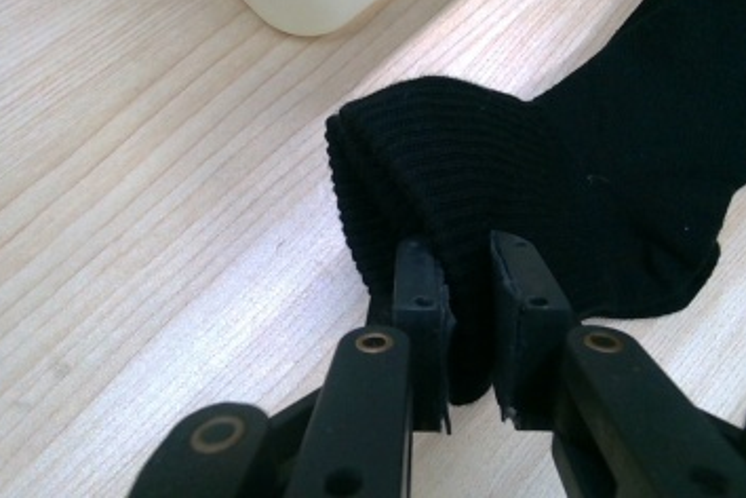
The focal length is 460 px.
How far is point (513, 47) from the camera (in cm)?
19.4
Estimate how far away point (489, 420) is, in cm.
16.6
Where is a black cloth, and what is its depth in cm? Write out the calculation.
Location: (603, 167)
Endpoints: (584, 66), (675, 309)
Size in pixels = √((675 - 584)² + (309 - 66)²) = 259 px
Real size ≈ 10.3 cm
Depth = focal length × real size / size in pixels = 460 × 10.3 / 259 = 18.3 cm
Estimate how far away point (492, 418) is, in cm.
16.6
